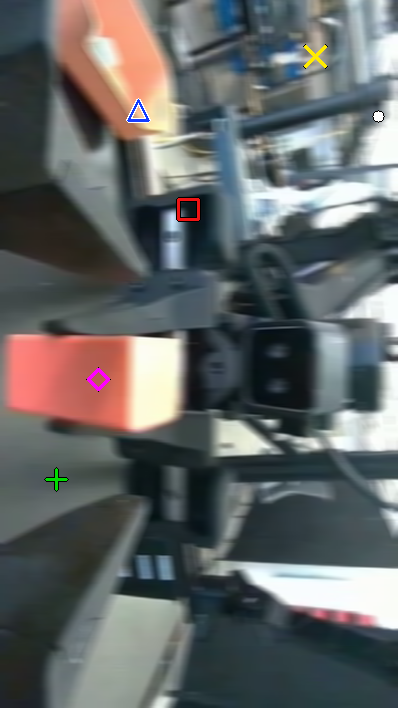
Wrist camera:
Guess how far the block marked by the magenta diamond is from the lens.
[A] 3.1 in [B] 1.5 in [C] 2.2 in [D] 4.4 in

D

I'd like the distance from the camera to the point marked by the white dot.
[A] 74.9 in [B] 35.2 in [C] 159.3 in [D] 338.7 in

B

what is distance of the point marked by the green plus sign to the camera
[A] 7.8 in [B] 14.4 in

B

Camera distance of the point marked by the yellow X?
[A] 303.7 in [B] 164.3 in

B

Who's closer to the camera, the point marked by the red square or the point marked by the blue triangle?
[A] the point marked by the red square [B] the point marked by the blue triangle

A

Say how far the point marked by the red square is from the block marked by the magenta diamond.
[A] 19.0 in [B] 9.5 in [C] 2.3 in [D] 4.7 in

D

